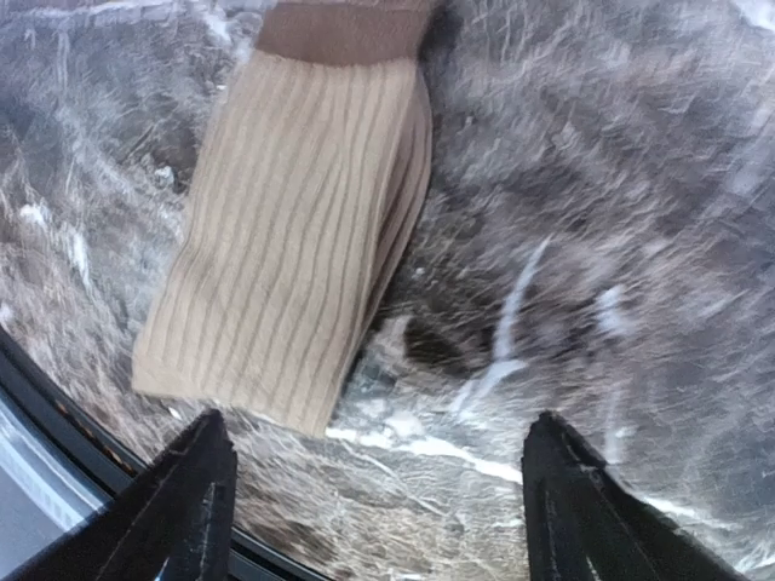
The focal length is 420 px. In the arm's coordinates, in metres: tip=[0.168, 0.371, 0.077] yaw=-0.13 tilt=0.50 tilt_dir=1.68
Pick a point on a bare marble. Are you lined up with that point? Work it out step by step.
Bare marble: pixel (585, 275)
Where the gripper would land: (405, 355)
Error right in the picture ≈ 0.062 m
Error up in the picture ≈ 0.029 m
Picture right, in the arm's axes = (cos(yaw), sin(yaw)) = (cos(-0.13), sin(-0.13)) = (0.992, -0.130)
Picture up, in the arm's axes = (-sin(yaw), cos(yaw)) = (0.130, 0.992)
Move = error right × picture right + error up × picture up = 0.062 × (0.992, -0.130) + 0.029 × (0.130, 0.992) = (0.065, 0.021) m
Target = tip + move = (0.168, 0.371) + (0.065, 0.021) = (0.233, 0.392) m
Length of the move = √(0.065² + 0.021²) = 0.068 m
Lined up (within 0.02 m)? 0.068 ≥ 0.02, so no
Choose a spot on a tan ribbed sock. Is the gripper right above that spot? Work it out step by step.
Tan ribbed sock: pixel (310, 176)
Where the gripper would land: (405, 355)
Error right in the picture ≈ -0.031 m
Error up in the picture ≈ 0.061 m
Picture right, in the arm's axes = (cos(yaw), sin(yaw)) = (cos(-0.13), sin(-0.13)) = (0.992, -0.130)
Picture up, in the arm's axes = (-sin(yaw), cos(yaw)) = (0.130, 0.992)
Move = error right × picture right + error up × picture up = -0.031 × (0.992, -0.130) + 0.061 × (0.130, 0.992) = (-0.023, 0.065) m
Target = tip + move = (0.168, 0.371) + (-0.023, 0.065) = (0.145, 0.436) m
Length of the move = √((-0.023)² + 0.065²) = 0.069 m
Lined up (within 0.02 m)? 0.069 ≥ 0.02, so no
